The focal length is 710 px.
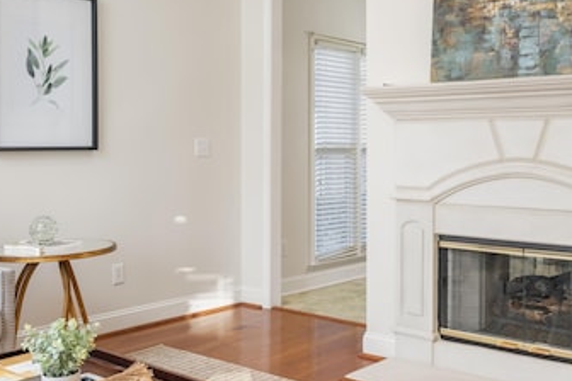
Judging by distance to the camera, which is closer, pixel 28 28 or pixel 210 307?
pixel 28 28

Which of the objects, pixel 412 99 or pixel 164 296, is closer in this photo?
pixel 412 99

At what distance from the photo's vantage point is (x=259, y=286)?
5.12 m

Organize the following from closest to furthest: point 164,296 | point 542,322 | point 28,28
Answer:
point 542,322, point 28,28, point 164,296

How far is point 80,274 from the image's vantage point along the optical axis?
14.0 feet

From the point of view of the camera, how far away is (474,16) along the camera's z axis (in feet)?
10.8

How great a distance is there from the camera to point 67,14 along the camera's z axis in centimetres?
413

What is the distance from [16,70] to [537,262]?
2882 mm

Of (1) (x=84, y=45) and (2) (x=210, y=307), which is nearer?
(1) (x=84, y=45)

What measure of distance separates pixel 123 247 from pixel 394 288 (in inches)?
67.8

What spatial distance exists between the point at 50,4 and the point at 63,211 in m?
1.18

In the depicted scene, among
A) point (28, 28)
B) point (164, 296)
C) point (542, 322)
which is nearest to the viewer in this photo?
point (542, 322)

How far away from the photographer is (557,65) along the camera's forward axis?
3017 mm

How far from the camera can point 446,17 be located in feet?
11.2

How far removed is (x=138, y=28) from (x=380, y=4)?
1.62 metres

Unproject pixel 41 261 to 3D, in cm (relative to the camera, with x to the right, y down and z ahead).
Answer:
(-113, 32, 340)

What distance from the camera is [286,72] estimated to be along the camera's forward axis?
5.62m

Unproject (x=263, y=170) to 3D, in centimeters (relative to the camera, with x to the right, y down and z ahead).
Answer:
(-16, -14, 503)

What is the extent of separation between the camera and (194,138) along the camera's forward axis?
484 centimetres

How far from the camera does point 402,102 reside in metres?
3.54

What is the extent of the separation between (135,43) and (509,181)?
2.48m

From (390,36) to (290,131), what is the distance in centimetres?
209

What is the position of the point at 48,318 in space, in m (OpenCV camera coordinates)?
(-1.34, 0.72, 4.17)
